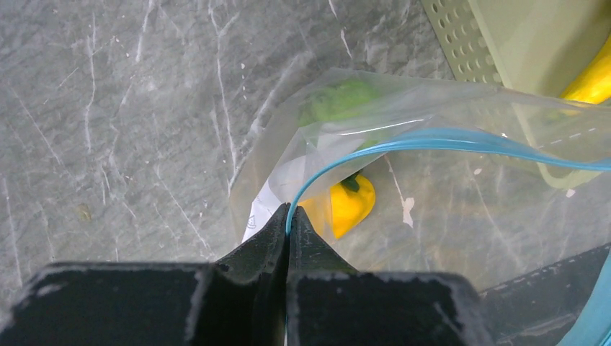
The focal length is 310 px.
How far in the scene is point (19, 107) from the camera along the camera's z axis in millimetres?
304

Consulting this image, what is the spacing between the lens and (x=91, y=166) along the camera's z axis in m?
0.315

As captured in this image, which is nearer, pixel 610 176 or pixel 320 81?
pixel 320 81

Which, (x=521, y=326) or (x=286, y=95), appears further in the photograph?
(x=521, y=326)

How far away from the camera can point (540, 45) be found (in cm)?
30.3

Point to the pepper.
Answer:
(351, 205)

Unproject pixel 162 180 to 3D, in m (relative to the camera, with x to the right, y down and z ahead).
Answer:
(-0.147, 0.006, 0.319)

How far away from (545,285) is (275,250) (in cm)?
39.6

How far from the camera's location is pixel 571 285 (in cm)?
34.9

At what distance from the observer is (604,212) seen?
0.336 metres

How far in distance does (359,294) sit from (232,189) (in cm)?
30.1

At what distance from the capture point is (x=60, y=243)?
32.8 cm

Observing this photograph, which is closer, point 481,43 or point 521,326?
point 481,43

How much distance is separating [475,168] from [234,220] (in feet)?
0.852

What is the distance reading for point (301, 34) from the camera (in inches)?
11.75

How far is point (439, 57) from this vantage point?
30.5cm

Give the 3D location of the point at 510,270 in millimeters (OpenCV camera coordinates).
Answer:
(231, 107, 346)

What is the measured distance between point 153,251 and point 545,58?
0.448 m
